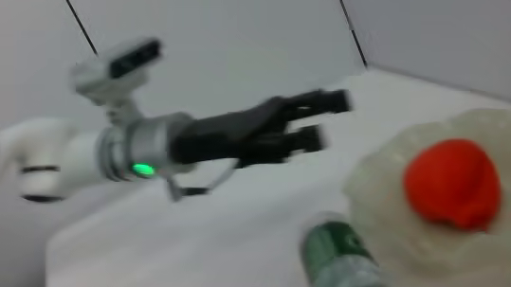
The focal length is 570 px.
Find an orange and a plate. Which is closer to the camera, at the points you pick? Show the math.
Orange: pixel (452, 182), depth ≈ 51.0 cm
Plate: pixel (389, 175), depth ≈ 58.5 cm
Depths: 51.0 < 58.5
Closer to the camera: orange
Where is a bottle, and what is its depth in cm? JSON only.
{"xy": [341, 269], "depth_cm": 44.4}
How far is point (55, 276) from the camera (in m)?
0.781
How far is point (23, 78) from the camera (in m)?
0.814
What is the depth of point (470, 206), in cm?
50.3
